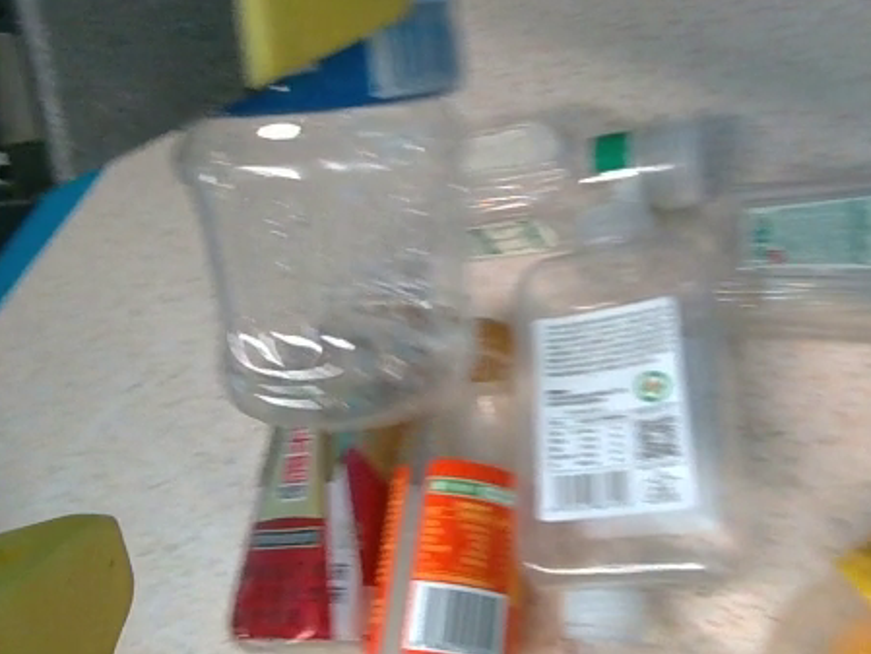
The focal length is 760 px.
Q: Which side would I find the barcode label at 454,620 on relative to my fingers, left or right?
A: left
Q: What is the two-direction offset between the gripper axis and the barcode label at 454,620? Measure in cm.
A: 1.5 left and 16.7 down
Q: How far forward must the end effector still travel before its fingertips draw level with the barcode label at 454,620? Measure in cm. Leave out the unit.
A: 12.4
